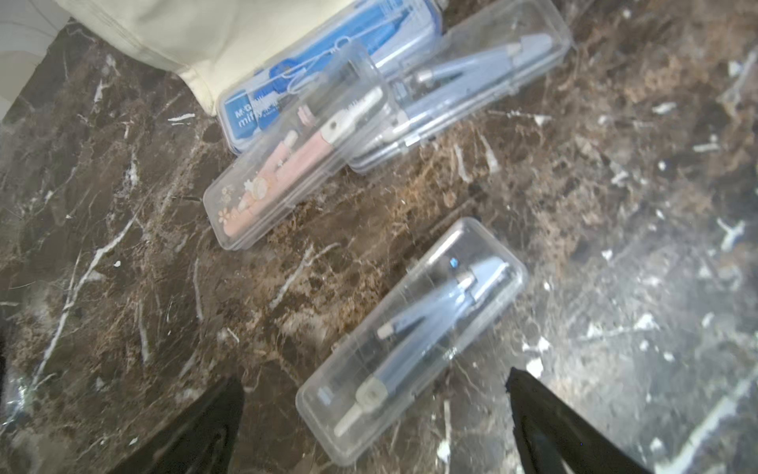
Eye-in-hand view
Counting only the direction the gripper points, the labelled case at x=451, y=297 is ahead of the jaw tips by 46 mm.
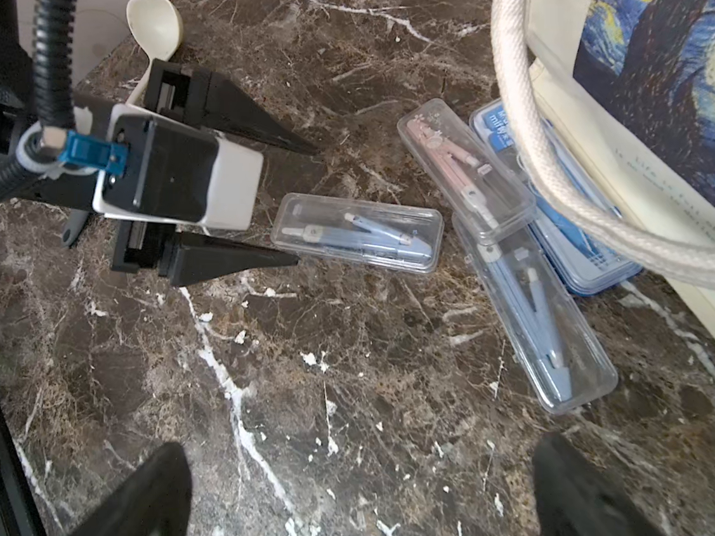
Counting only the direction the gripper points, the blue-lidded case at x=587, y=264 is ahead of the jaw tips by 169 mm.
